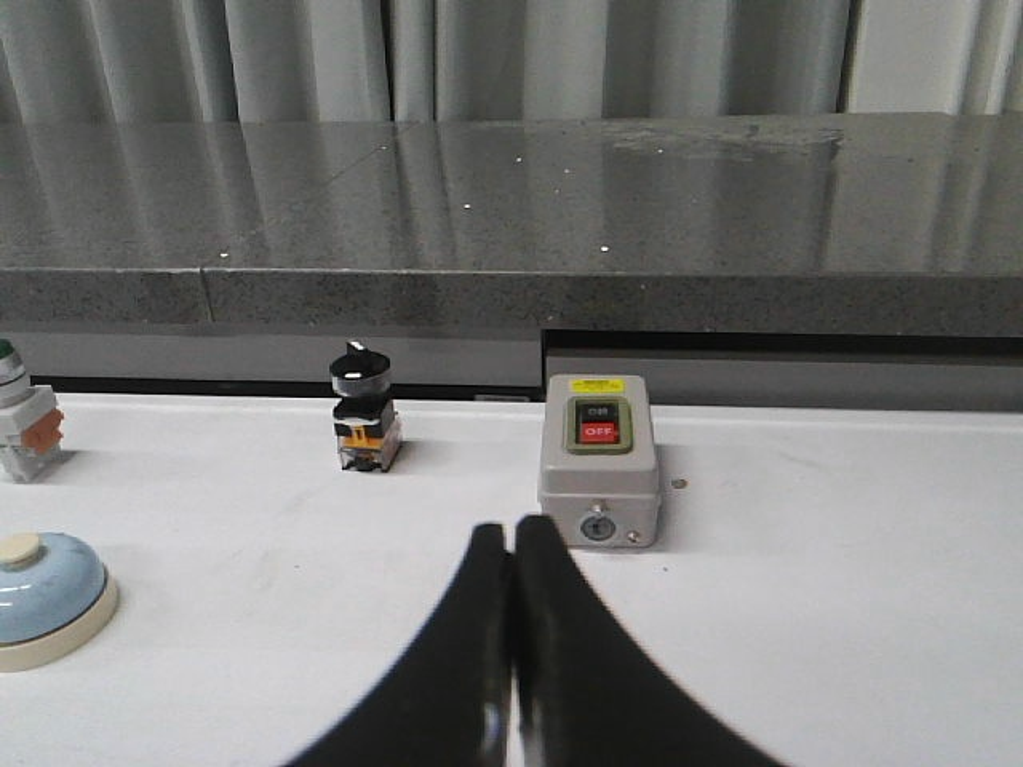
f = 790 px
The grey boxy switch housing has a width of 0.055 m.
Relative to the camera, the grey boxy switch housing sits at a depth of 0.383 m.
